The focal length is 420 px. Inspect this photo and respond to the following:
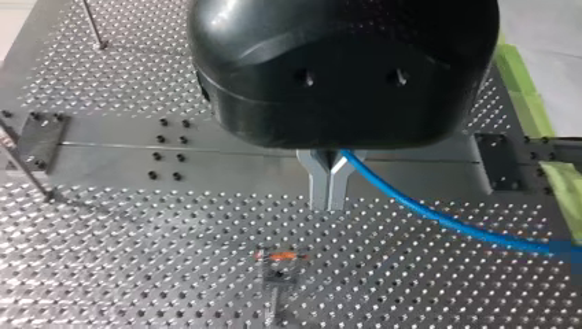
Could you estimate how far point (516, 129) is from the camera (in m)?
0.633

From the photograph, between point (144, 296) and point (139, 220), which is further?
point (139, 220)

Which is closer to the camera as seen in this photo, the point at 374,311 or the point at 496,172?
the point at 374,311

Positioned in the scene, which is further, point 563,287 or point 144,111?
point 144,111

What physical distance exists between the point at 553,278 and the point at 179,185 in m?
0.472

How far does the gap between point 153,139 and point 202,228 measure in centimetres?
15.6

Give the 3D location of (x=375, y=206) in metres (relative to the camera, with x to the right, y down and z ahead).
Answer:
(0.103, 0.037, 0.538)

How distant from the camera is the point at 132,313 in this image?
44.1 cm

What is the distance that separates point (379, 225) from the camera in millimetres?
523

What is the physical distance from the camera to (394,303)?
1.539 feet

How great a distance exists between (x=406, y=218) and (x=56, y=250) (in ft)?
1.368

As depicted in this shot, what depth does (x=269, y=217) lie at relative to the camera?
1.698ft

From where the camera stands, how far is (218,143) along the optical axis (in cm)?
57.5

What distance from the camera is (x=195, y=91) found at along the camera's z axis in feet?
2.051

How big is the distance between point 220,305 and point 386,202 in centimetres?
24.4

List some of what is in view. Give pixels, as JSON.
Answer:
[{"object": "black housing", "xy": [343, 67]}]

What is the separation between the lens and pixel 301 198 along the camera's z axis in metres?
0.537

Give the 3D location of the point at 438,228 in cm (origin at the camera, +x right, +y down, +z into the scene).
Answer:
(18.0, 6.4, 52.7)
